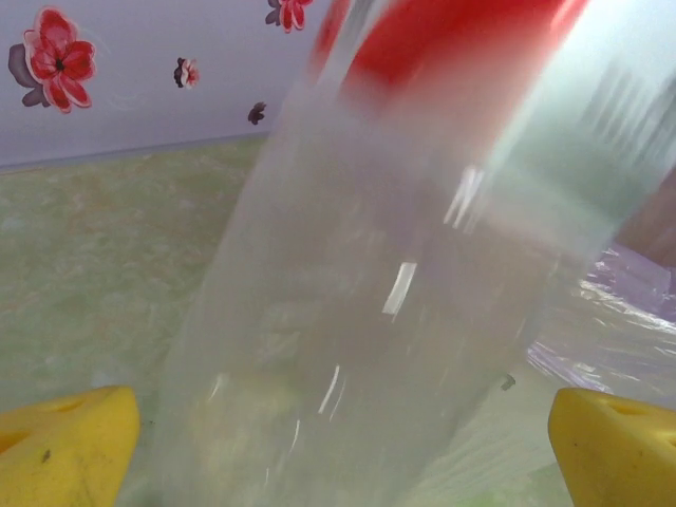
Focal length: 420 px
Operator: Point <71, 337> is how far from the camera? Measure in m.
Robot: 0.379
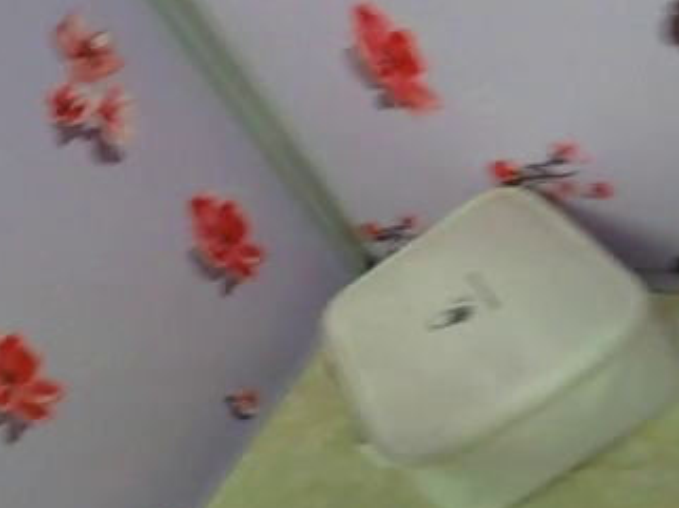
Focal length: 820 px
Operator: Point <214, 66> is how far from the camera? Measure in m.
Robot: 0.865
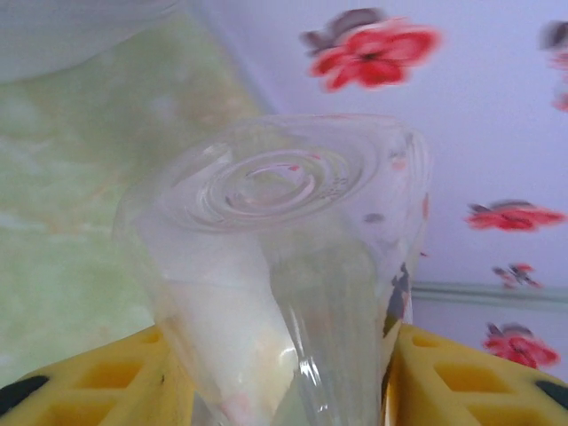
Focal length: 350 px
Operator: Point <98, 149> is how far from the camera? Measure in m.
Robot: 0.217
